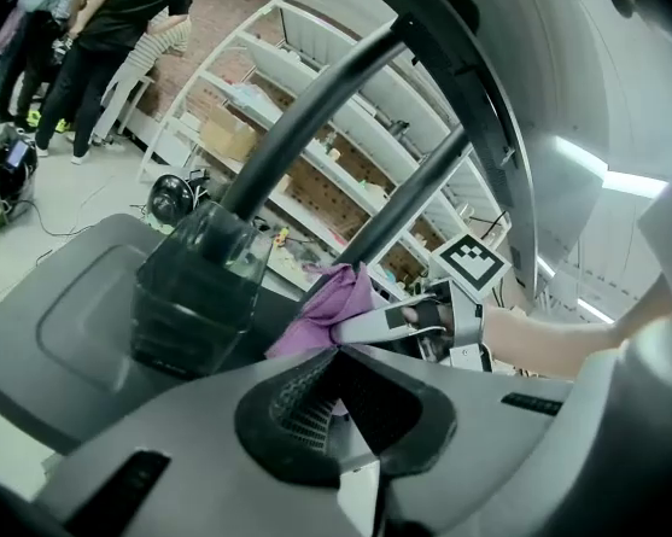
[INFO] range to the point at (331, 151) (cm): 116.9
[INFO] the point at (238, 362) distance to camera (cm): 15.9
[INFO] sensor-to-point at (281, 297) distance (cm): 28.9
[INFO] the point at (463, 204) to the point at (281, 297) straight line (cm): 183.1
